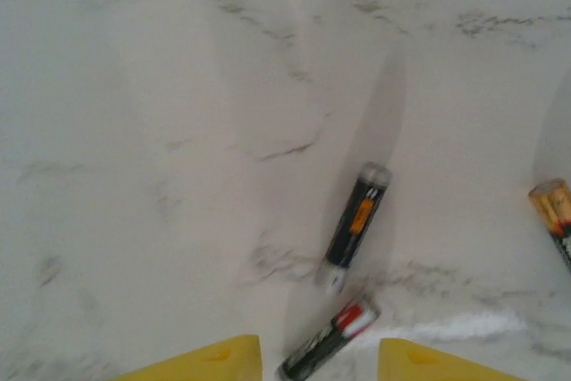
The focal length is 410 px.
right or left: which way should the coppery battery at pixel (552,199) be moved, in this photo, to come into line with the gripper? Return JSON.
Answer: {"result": "left"}
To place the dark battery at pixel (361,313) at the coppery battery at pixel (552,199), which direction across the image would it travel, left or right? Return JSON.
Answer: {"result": "right"}
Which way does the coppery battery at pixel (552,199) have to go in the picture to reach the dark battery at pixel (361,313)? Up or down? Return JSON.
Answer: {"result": "down"}
